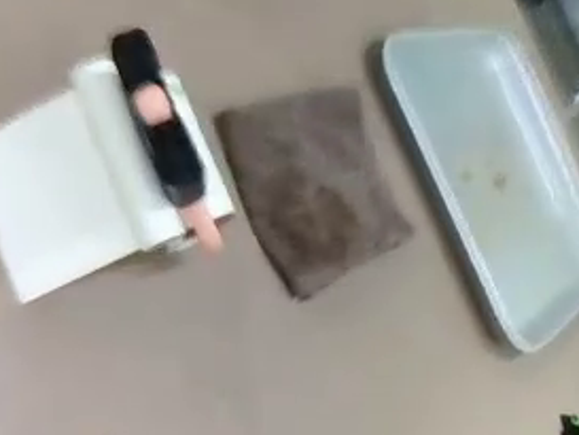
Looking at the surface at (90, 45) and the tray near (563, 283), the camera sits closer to the surface at (90, 45).
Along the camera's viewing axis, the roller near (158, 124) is 359mm out.
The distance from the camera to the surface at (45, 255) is 436mm.
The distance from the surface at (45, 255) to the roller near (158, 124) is 130mm.
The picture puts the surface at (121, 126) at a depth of 417mm.
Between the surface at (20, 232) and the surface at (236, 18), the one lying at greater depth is the surface at (236, 18).
